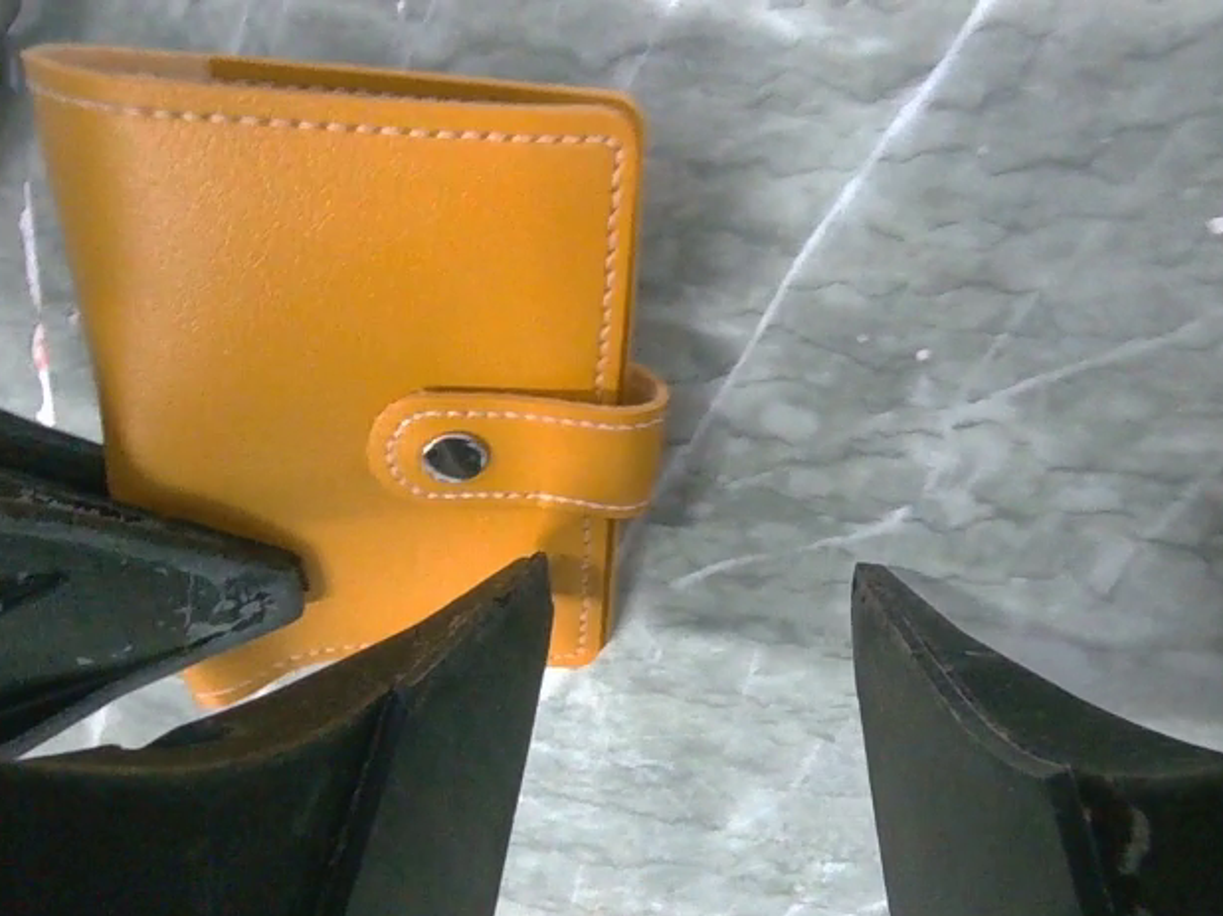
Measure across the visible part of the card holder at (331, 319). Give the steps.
True size ≈ 7.3 cm
Edges: (95, 381), (630, 320)
Size in pixels = √((630 − 95)² + (381 − 320)²) = 538 px
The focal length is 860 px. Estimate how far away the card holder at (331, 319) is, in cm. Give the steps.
Depth = focal length × true size ÷ size in pixels = 860 × 7.3 ÷ 538 = 11.7 cm
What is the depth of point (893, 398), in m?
0.146
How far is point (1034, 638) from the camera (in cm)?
15.5
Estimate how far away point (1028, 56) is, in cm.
12.6
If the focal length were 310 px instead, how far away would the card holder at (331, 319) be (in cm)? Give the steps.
Depth = focal length × true size ÷ size in pixels = 310 × 7.3 ÷ 538 = 4.2 cm
